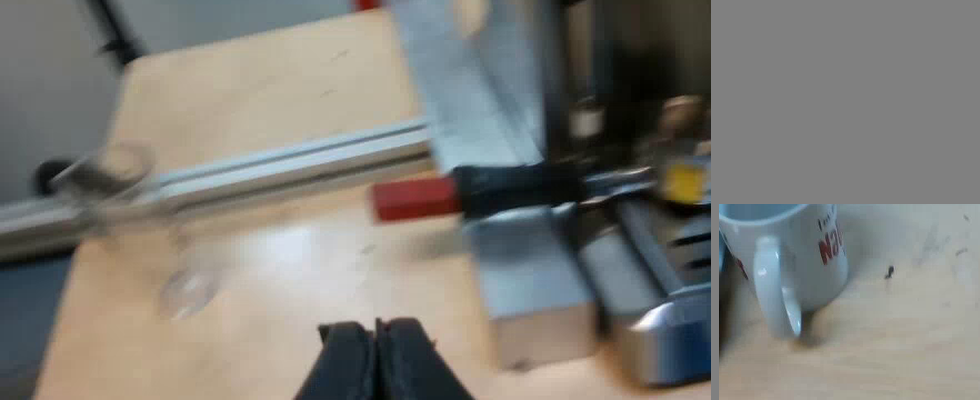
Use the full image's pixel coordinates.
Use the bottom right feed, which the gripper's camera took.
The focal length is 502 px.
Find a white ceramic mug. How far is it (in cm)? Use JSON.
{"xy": [779, 234], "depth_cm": 31.0}
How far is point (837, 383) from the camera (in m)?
0.34
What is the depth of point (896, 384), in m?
0.33
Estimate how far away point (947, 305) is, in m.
0.35
